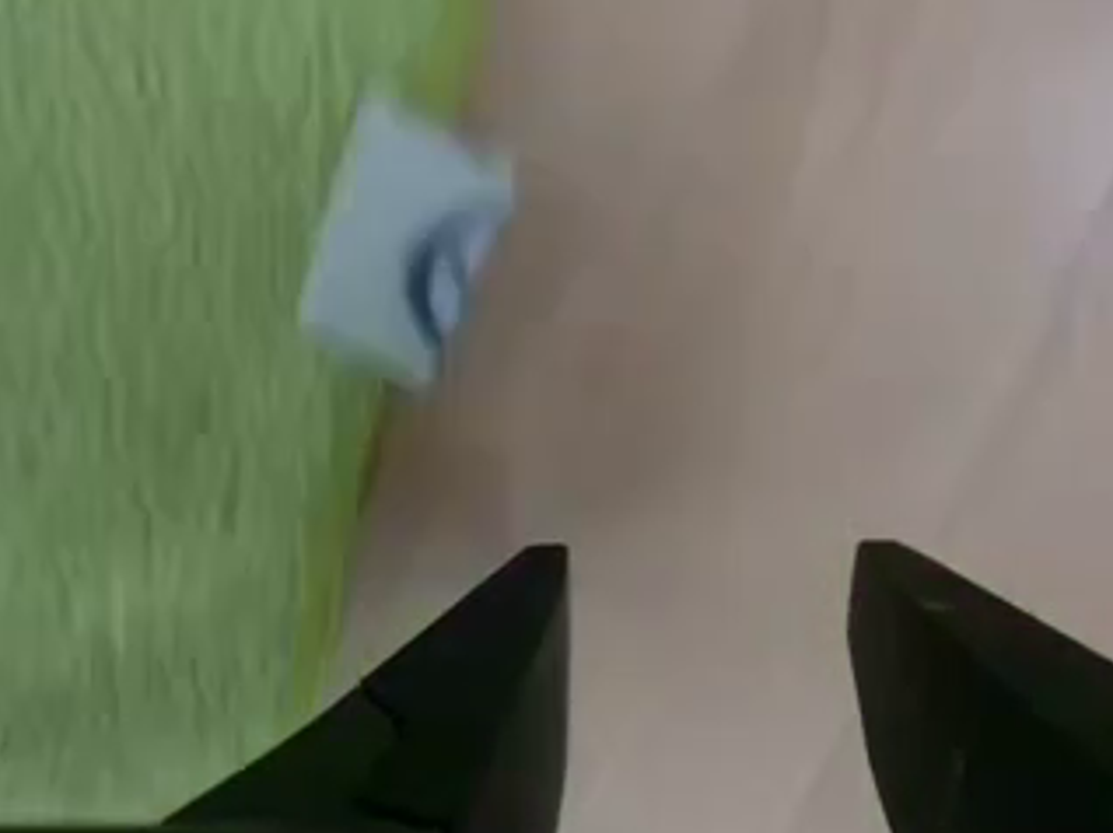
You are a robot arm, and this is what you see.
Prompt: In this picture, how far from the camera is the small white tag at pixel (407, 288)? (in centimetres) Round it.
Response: roughly 11cm

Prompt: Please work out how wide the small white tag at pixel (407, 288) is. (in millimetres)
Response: roughly 15mm

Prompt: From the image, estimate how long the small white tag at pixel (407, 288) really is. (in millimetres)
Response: roughly 23mm

